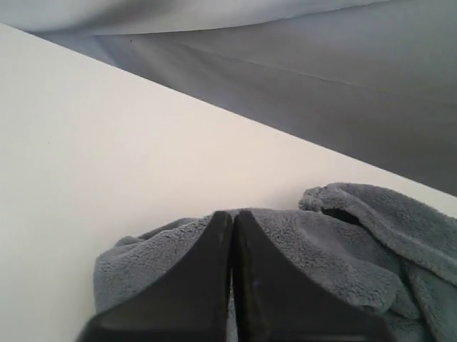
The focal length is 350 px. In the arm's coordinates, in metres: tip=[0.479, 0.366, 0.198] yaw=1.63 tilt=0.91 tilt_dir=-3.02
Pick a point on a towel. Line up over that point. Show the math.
Towel: at (375, 246)
Spot straight below the gripper: (242, 327)
Error right in the image ≈ 0.108 m
Error up in the image ≈ 0.056 m
Image right, in the arm's axes = (cos(yaw), sin(yaw)) = (cos(1.63), sin(1.63)) = (-0.059, 0.998)
Image up, in the arm's axes = (-sin(yaw), cos(yaw)) = (-0.998, -0.059)
Move = error right × image right + error up × image up = 0.108 × (-0.059, 0.998) + 0.056 × (-0.998, -0.059) = (-0.062, 0.104) m
Target = tip + move = (0.479, 0.366) + (-0.062, 0.104) = (0.417, 0.470) m
Length of the move = √((-0.062)² + 0.104²) = 0.121 m
Already lined up (within 0.02 m)? 0.121 ≥ 0.02, so no
